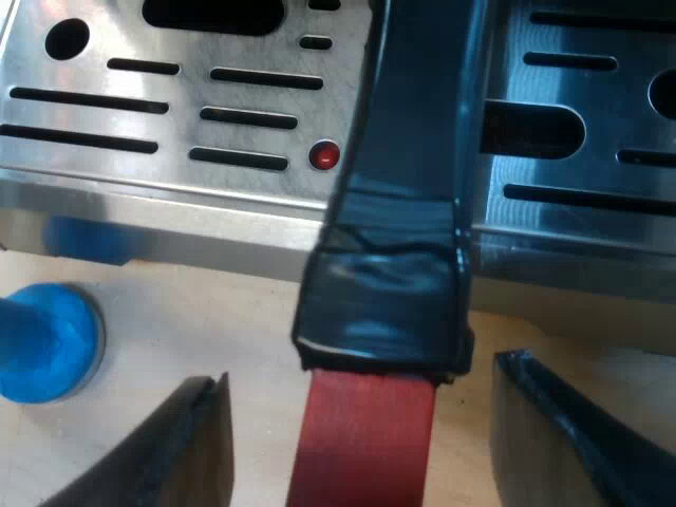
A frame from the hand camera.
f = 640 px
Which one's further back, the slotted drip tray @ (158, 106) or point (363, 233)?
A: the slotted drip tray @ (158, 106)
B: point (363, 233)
A
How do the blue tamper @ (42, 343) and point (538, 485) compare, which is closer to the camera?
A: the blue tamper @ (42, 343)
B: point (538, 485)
B
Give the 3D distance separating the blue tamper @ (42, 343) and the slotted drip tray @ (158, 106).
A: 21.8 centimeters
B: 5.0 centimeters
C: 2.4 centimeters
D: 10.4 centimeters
D
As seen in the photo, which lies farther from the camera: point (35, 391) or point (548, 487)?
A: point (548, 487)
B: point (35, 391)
B
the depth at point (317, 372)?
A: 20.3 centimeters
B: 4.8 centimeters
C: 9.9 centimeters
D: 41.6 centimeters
C
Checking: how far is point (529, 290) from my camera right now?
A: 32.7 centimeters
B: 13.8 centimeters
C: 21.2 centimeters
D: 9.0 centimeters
C
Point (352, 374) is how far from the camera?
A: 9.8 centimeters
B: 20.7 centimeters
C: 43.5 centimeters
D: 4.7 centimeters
A
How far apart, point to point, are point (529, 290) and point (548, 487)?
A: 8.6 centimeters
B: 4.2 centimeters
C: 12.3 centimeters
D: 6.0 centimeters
C
